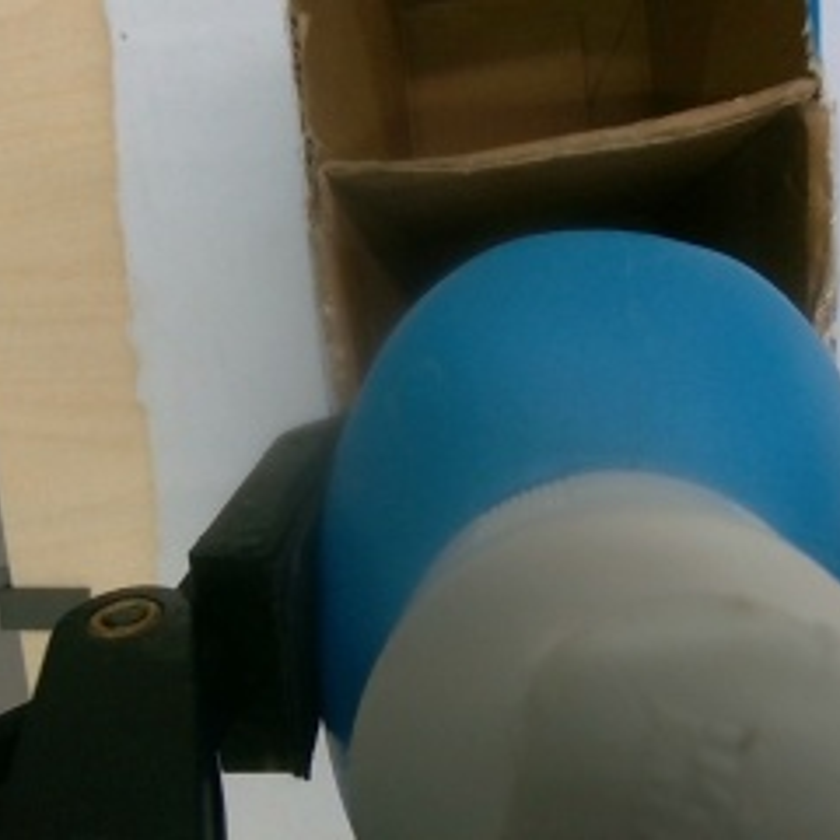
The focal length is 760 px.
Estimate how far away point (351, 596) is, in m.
0.074
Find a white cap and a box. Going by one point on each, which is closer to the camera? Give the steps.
White cap: pixel (638, 684), depth: about 5.0 cm
Box: pixel (509, 117), depth: about 30.0 cm
Depths: 5.0 < 30.0
Closer: white cap
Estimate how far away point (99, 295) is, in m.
0.337
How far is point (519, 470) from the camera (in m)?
0.067
